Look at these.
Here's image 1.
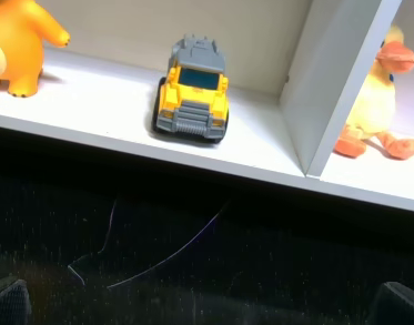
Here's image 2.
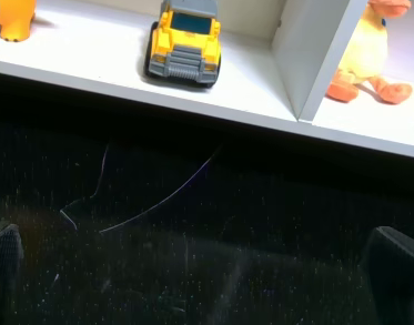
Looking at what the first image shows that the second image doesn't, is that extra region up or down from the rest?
up
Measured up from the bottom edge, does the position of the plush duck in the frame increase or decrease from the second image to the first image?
decrease
